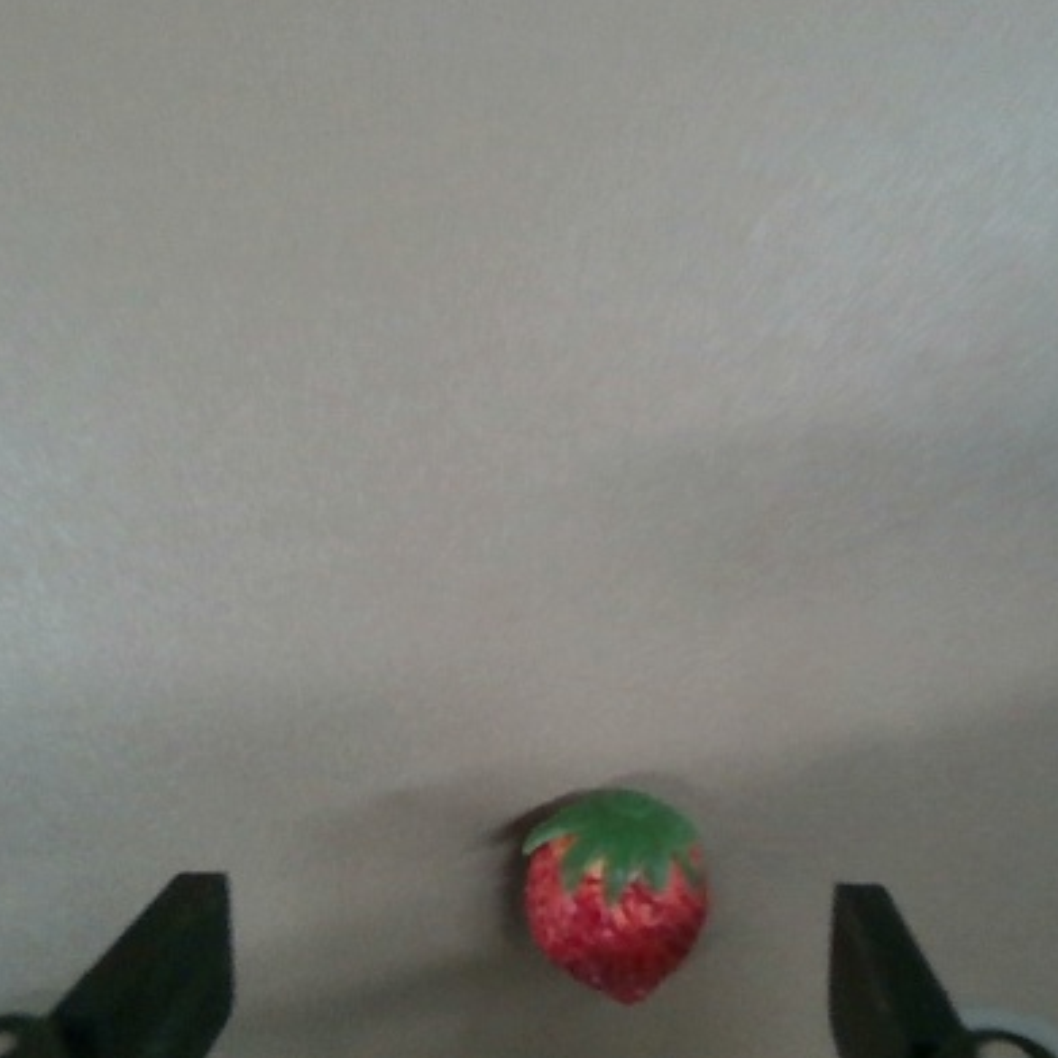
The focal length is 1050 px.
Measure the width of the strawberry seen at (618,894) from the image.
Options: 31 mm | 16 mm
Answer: 31 mm
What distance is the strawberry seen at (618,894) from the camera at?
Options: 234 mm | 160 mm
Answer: 160 mm
